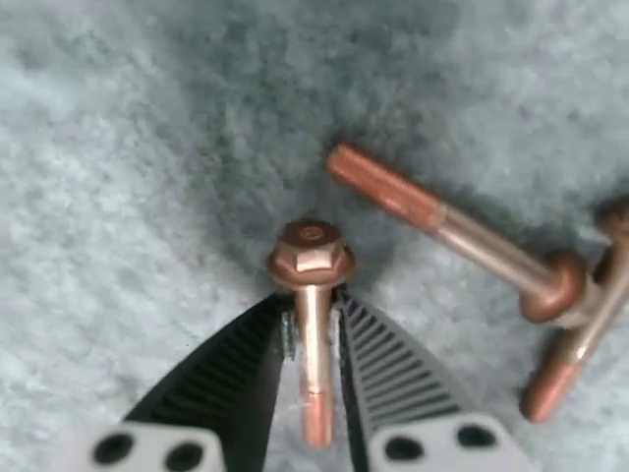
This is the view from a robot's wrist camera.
Do you think the spot at [552, 380] or the spot at [520, 166] is closer to the camera?
The spot at [520, 166]
Guess how far the spot at [517, 147] is from the lens. Roughly is fine.
10 cm
What's the camera's distance to the bolt at [310, 260]? Roughly is fine.
10 cm
Estimate the distance between the camera and the spot at [216, 287]. Roughly is fine.
12 cm
